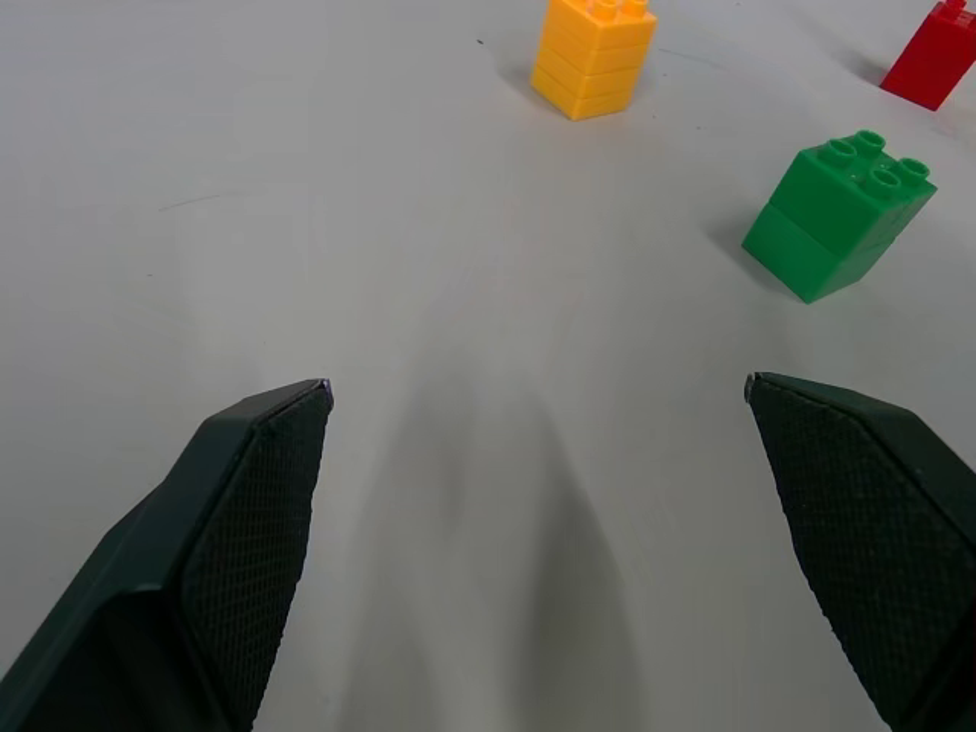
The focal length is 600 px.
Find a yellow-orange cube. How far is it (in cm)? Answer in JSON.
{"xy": [592, 57], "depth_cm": 22.0}
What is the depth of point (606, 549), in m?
0.129
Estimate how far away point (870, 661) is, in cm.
7.0
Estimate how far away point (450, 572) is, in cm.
12.1
